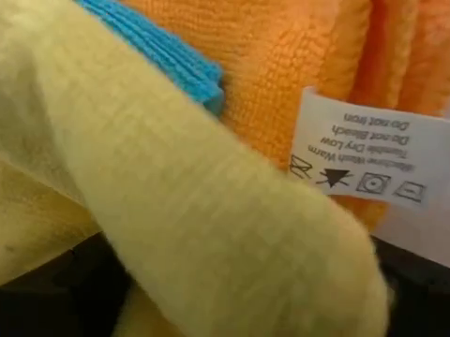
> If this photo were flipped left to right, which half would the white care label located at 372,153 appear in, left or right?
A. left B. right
A. left
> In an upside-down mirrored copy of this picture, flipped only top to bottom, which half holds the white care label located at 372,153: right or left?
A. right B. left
A. right
